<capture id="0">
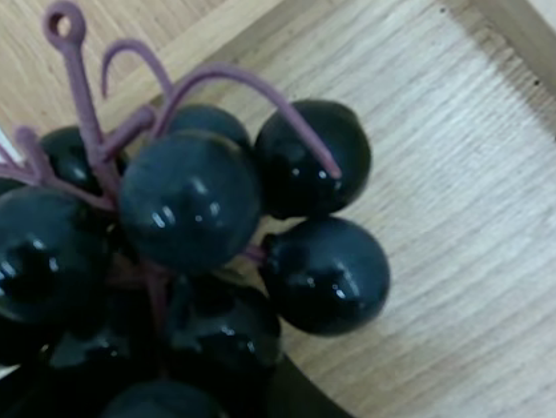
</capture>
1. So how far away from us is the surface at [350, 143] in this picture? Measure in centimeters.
9.0 centimeters
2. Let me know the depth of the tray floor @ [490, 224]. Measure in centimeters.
12.7 centimeters
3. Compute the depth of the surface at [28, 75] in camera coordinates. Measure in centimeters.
13.9 centimeters
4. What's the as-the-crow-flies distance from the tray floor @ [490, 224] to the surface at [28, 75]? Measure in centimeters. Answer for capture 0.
12.8 centimeters
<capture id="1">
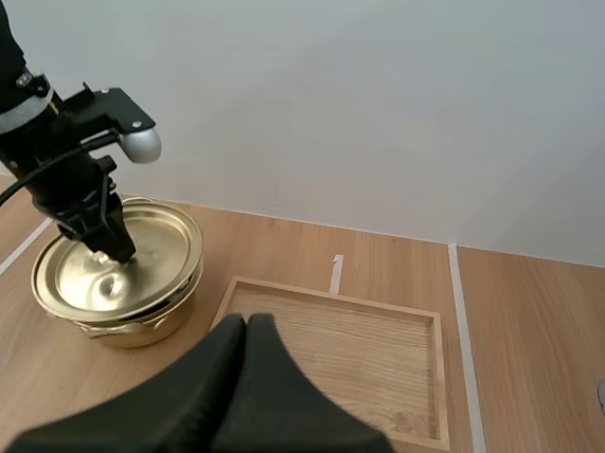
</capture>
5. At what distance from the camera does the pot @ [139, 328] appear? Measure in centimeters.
41.5 centimeters
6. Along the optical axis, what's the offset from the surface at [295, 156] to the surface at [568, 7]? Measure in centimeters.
-17.2 centimeters
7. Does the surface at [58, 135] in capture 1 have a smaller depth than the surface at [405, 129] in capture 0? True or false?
false
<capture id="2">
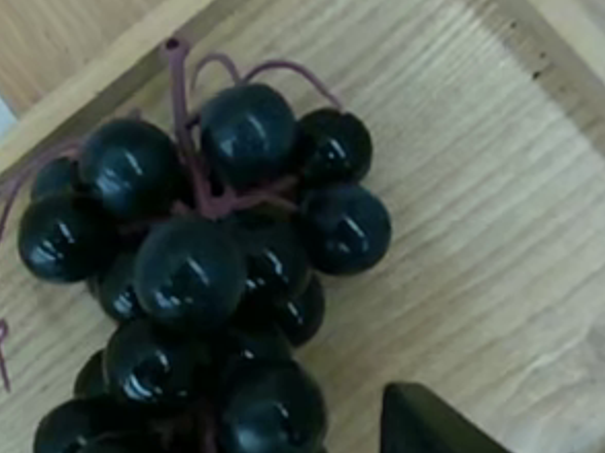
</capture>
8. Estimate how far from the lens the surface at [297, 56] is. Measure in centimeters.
20.4 centimeters
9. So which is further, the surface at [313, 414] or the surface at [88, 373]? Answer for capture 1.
the surface at [88, 373]
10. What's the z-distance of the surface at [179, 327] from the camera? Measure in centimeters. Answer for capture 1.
49.0 centimeters
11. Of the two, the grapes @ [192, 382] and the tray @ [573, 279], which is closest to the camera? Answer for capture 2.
the grapes
